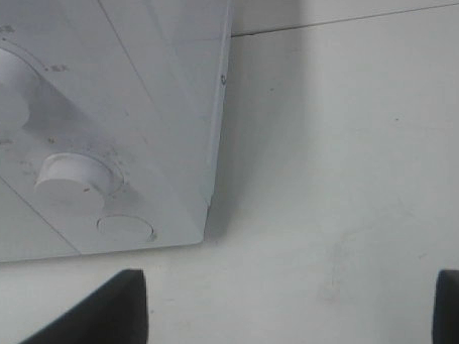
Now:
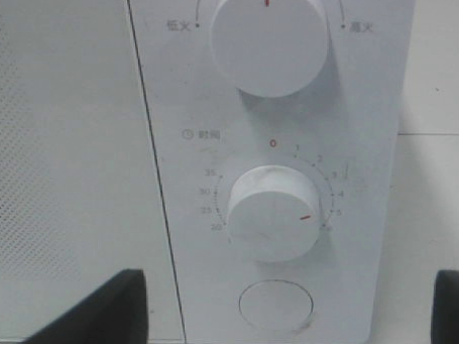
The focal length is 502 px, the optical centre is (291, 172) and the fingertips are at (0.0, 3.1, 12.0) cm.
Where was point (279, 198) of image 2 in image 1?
[61, 182]
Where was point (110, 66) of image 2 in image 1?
out of view
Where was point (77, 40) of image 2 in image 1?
out of view
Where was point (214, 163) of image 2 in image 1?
[20, 157]
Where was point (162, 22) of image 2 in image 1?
out of view
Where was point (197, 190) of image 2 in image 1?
[21, 172]
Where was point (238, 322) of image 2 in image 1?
[107, 240]
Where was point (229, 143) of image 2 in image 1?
[21, 144]
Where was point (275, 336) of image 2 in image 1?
[138, 244]
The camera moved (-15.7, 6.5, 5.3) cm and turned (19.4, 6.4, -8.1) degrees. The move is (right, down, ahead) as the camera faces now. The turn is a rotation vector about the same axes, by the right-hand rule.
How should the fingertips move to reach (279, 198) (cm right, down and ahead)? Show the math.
Same point in image 1: (61, 182)
Lens distortion: small
With the camera's turn undone = (61, 182) rotated by (-19.4, -6.4, 8.1) degrees = (-39, 324)
Parallax in x = -39 - 279 = -318 px
Pixels from centre = -39 - 291 = -330 px
Depth = (focal length * move right - pixels from centre * move ahead) / parallax = (502 * (-15.7) - (-330) * 5.3) / (-318) = (-7881.4 - (-1749)) / (-318) = -6132.4 / (-318) = 19.3 cm
Right of the camera = (x - centre x) * depth / focal length = (279 - 291) * 19.3 / 502 = -0.5 cm
Down from the camera = (y - centre y) * depth / focal length = (198 - 172) * 19.3 / 502 = 1.0 cm
Offset = (right, down, depth) - fingertips = (-0.5, 1.0, 19.3) - (0.0, 3.1, 12.0) = (-0.5, -2.1, 7.3) cm
Between the fingers? no
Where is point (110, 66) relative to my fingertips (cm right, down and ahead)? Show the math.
Same point in image 1: out of view, so can't triangulate
Estimated depth ~ 18.6 cm
Right of the camera = (x - centre x) * depth / focal length = (110 - 291) * 18.6 / 502 = -6.7 cm
Down from the camera = (y - centre y) * depth / focal length = (66 - 172) * 18.6 / 502 = -3.9 cm
Offset = (right, down, depth) - fingertips = (-6.7, -3.9, 18.6) - (0.0, 3.1, 12.0) = (-6.7, -7.0, 6.6) cm
Between the fingers? no
